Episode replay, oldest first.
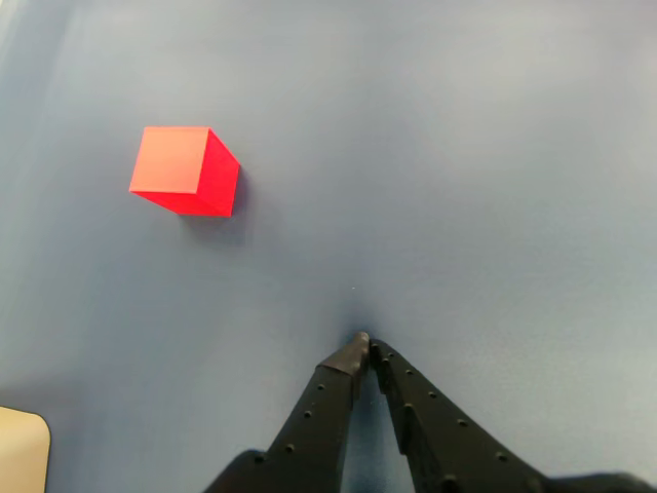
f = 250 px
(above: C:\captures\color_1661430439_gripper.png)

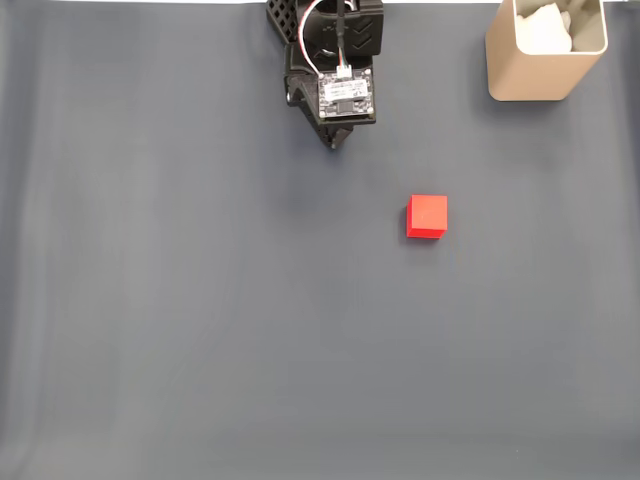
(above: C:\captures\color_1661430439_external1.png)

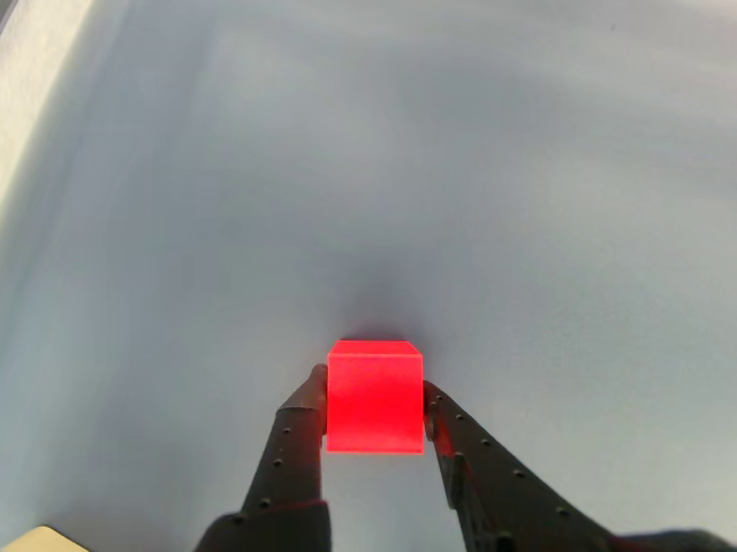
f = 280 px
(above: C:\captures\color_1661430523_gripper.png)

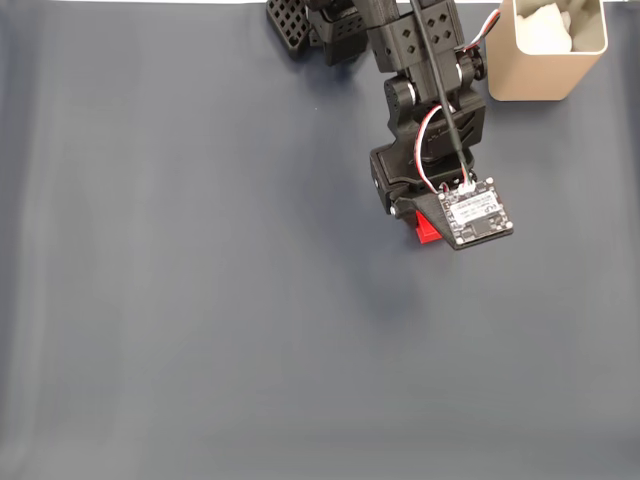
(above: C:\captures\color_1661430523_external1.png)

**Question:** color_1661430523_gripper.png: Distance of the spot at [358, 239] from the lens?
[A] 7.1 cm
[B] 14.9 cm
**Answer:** B

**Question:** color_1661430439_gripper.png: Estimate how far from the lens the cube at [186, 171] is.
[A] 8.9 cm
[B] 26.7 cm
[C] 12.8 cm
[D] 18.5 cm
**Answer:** C

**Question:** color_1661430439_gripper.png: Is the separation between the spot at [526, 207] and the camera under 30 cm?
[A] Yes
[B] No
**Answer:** A

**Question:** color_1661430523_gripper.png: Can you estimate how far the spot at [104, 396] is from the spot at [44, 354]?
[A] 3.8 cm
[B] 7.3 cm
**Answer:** A

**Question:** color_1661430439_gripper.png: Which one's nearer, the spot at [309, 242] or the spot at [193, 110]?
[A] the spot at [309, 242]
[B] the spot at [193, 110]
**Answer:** A

